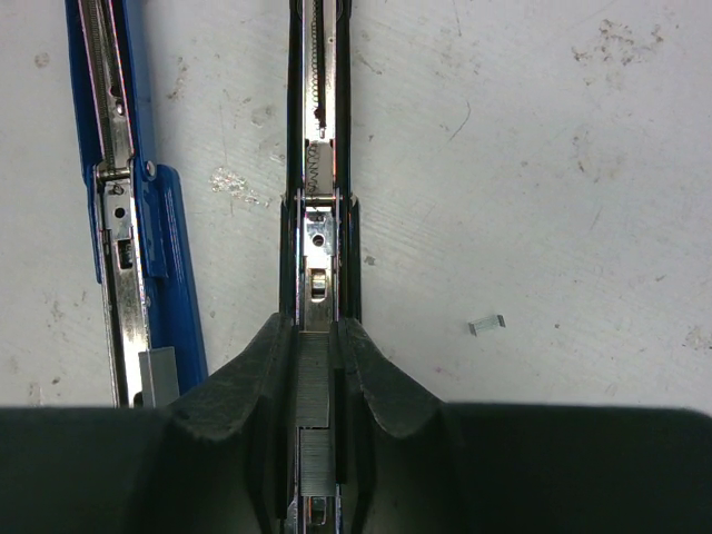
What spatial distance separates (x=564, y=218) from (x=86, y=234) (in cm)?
20.2

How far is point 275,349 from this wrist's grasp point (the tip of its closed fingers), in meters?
0.039

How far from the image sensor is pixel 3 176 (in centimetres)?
19.7

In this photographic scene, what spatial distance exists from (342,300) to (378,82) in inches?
3.76

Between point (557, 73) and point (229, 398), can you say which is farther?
point (557, 73)

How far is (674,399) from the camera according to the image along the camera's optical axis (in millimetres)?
206

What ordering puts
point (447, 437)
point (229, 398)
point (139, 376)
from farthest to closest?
point (139, 376), point (229, 398), point (447, 437)

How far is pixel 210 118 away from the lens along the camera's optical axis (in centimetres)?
20.2

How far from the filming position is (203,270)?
200mm

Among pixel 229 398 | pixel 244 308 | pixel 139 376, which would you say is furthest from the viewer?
pixel 244 308

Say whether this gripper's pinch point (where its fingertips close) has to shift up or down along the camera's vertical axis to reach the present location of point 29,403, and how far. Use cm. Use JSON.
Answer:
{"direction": "down", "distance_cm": 4.0}

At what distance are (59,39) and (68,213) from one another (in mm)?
76

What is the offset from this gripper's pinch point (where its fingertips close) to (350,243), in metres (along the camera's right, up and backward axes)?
(0.011, 0.027, -0.039)

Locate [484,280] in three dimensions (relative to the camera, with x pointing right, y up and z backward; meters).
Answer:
(0.053, -0.006, -0.204)

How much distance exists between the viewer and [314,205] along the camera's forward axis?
0.176 metres

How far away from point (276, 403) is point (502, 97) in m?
0.171

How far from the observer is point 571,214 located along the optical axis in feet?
0.677

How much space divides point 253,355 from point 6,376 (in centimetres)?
15.7

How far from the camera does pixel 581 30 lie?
0.209 metres

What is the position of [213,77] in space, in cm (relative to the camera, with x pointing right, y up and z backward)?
(-6.1, 8.1, -20.2)

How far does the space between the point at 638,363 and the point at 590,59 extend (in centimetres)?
12.8

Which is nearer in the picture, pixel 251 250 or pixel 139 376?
pixel 139 376

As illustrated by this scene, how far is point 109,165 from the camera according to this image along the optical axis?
0.572 ft

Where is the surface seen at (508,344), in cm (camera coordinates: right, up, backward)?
(6.3, -3.2, -20.4)

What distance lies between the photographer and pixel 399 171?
8.03 inches

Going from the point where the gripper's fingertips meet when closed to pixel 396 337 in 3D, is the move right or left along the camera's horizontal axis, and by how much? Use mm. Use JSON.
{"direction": "right", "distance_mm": 30}
